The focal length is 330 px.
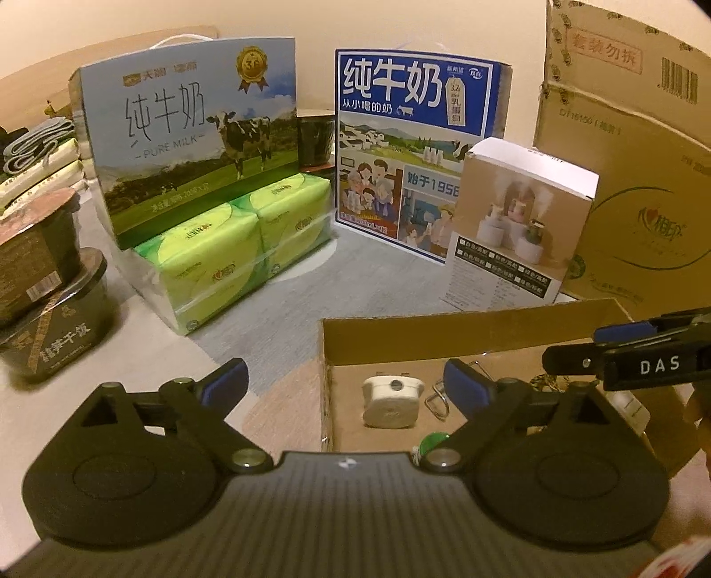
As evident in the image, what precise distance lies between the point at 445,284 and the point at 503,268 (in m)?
0.078

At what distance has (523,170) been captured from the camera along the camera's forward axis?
25.5 cm

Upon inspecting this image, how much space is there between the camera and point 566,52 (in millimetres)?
251

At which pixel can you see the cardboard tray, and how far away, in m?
(444, 337), 0.293 m

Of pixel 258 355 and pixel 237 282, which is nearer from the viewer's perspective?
pixel 258 355

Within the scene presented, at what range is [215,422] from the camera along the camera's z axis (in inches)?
2.87

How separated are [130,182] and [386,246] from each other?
13.69 inches

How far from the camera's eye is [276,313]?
365 millimetres

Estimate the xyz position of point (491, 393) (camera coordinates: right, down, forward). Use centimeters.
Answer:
(4.7, 3.6, 9.6)

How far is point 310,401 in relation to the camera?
0.275 m

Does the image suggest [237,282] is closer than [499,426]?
No

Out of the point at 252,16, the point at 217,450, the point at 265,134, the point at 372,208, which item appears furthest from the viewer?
the point at 252,16

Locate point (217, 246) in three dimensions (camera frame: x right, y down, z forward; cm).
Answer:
(-13.2, -3.6, 31.8)

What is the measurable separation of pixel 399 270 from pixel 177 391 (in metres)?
0.368

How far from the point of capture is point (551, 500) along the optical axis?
0.134ft

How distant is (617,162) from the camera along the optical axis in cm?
27.2

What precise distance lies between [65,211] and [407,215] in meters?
0.424

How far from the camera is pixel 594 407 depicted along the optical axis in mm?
69
